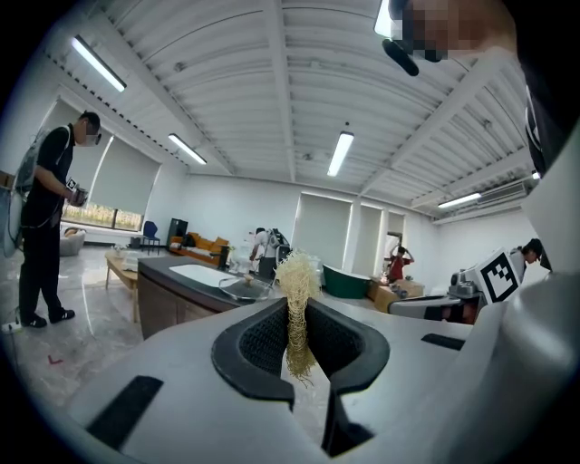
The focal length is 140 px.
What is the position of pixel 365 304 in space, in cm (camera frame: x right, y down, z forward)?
(157.0, 162.2, 261.9)

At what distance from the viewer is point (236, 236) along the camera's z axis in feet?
12.152

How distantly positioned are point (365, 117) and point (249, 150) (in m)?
2.426

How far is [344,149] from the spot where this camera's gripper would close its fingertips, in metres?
2.263

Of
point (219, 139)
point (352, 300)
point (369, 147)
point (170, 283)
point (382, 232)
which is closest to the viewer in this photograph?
point (170, 283)

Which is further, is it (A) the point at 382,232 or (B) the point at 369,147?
(A) the point at 382,232

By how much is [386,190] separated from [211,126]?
4439 mm

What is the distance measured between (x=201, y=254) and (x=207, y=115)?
9.785ft

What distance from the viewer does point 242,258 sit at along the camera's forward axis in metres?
3.286

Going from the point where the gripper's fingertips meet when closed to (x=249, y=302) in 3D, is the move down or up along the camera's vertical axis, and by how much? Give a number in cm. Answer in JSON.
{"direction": "down", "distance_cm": 26.8}

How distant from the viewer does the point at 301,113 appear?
5.466 ft

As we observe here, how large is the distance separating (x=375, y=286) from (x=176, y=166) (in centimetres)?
666.1

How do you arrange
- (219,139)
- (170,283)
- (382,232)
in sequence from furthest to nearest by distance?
(382,232)
(219,139)
(170,283)

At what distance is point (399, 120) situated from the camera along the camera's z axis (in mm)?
1311

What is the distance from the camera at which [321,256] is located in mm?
3717

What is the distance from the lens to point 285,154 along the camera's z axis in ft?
9.166

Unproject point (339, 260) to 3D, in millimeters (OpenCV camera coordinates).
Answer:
(1267, 846, 3711)

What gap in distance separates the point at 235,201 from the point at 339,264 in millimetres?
3507

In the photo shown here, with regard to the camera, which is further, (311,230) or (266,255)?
(311,230)

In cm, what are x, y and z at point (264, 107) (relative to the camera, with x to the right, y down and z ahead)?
(-44.6, -183.1, 161.2)

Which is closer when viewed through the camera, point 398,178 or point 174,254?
point 398,178

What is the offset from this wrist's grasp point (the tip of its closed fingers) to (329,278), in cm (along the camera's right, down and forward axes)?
(82.2, 108.6, 298.4)

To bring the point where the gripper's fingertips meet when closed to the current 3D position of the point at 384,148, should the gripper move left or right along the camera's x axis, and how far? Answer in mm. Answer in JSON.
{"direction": "right", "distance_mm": 1561}

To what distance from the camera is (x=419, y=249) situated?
135.08 inches

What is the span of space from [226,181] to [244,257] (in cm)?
245.0

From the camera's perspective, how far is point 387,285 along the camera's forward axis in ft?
8.805

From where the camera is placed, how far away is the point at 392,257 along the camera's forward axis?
2.931 meters
